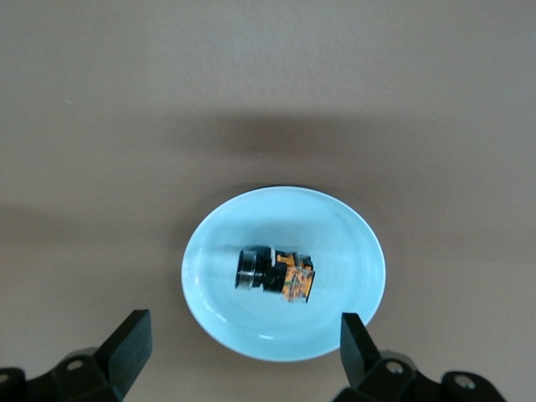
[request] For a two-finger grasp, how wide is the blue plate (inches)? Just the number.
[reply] 7
